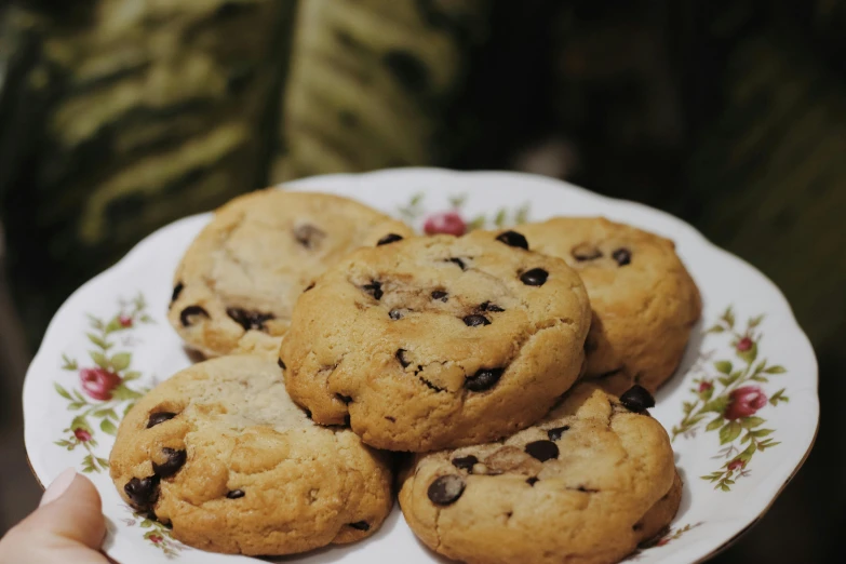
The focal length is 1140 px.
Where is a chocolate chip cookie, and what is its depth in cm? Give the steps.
Position in the image: (438, 340)
Endpoints: (282, 362), (589, 317)
Apparent size = sqrt((589 - 282)^2 + (362 - 317)^2) = 310 px
True size ≈ 8.3 cm
Distance from the camera = focal length * true size / apparent size = 1140 * 8.3 / 310 = 30.5 cm
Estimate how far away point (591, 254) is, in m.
0.359
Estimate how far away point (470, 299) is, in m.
0.313
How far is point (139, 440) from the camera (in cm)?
30.4
